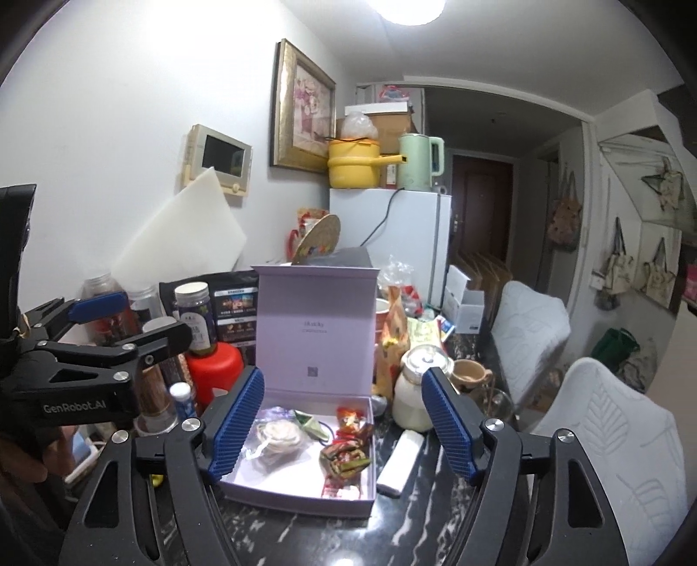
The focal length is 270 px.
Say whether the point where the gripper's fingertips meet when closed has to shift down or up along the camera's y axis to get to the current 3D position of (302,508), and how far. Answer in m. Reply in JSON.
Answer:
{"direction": "down", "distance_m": 0.256}

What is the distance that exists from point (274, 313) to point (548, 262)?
293.2 cm

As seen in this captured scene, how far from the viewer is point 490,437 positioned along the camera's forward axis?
0.249 ft

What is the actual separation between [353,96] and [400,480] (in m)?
1.824

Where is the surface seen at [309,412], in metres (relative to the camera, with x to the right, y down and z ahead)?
(-0.065, 0.224, 0.487)

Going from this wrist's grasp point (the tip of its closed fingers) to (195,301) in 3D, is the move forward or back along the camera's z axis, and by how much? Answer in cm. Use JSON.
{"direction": "forward", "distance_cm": 24.0}

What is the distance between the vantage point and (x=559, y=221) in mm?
1557

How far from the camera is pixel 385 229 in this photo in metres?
1.052

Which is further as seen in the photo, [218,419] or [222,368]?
[222,368]

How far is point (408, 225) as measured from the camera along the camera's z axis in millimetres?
1020

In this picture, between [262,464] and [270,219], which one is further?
[270,219]

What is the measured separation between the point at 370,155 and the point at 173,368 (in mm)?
982

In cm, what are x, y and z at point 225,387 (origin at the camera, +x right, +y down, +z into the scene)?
(-19.2, 14.8, 39.2)

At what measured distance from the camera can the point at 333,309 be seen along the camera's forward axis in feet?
1.582

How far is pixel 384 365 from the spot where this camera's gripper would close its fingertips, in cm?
37.3

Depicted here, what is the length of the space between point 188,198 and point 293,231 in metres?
0.523

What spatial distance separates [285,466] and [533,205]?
3522 millimetres

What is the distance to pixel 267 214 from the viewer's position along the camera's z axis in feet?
2.715

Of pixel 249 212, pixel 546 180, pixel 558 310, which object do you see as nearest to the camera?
pixel 558 310

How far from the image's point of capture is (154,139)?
378 mm

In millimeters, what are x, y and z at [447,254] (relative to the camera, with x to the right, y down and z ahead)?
(419, -169, 1013)

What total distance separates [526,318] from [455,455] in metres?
0.768

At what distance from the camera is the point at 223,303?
0.470 metres

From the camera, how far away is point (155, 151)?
39.0cm

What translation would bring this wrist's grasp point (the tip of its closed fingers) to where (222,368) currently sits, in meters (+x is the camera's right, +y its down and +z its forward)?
(-0.195, 0.078, 0.264)

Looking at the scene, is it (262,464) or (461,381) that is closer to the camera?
(262,464)

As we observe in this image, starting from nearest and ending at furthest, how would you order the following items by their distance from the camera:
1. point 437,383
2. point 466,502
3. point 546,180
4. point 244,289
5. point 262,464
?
point 437,383 → point 466,502 → point 262,464 → point 244,289 → point 546,180
